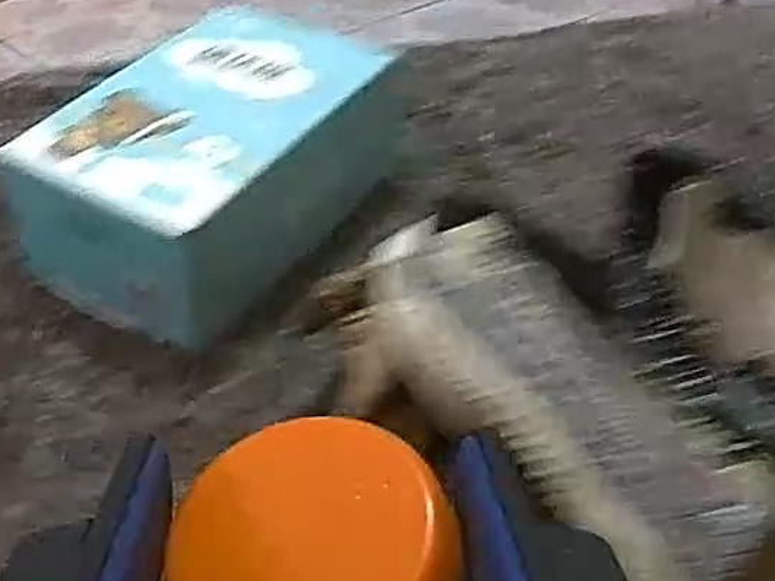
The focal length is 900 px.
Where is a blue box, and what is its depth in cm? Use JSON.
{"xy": [193, 177], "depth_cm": 22.9}
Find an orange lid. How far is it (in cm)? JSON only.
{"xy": [313, 555], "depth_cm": 10.5}
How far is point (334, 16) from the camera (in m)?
1.984
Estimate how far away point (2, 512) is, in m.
0.191
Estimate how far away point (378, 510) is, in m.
0.108
